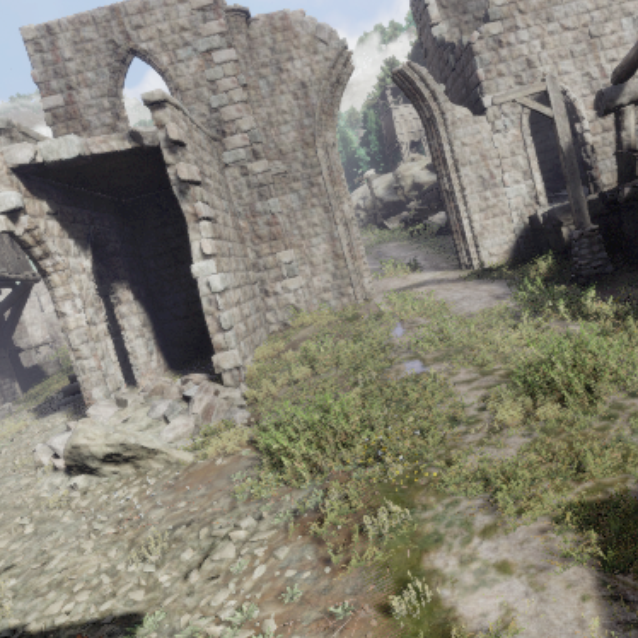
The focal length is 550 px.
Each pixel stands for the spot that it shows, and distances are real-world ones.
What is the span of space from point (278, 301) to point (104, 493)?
9.22 m

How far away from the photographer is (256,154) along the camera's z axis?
54.7 ft

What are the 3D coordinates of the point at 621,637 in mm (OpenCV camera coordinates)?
(1960, 2050, 3452)

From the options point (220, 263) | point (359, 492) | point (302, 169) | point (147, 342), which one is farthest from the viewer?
point (302, 169)

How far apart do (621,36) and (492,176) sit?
5.95 meters

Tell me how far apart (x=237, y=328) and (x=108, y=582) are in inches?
287

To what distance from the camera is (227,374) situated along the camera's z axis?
12013 millimetres

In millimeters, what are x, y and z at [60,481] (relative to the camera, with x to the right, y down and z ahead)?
(-4363, 2758, 9717)

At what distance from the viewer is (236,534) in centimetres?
627

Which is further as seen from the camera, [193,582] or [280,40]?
[280,40]

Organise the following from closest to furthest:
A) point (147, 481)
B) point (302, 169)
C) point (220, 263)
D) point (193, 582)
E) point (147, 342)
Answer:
point (193, 582) → point (147, 481) → point (220, 263) → point (147, 342) → point (302, 169)

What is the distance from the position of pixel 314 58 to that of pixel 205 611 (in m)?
15.8

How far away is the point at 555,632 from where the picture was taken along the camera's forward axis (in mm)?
3636

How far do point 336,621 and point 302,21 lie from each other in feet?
55.0

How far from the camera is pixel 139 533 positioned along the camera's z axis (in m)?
7.12

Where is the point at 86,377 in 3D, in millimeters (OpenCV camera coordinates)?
(-5109, 1284, 12524)

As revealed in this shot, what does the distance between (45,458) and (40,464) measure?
0.47 feet

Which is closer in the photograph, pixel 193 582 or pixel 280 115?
pixel 193 582

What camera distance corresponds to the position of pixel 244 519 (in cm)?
653

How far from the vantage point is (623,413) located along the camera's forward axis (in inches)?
241

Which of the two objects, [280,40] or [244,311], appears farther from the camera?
[280,40]

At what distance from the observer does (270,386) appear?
1155 cm

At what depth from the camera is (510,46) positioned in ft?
54.0
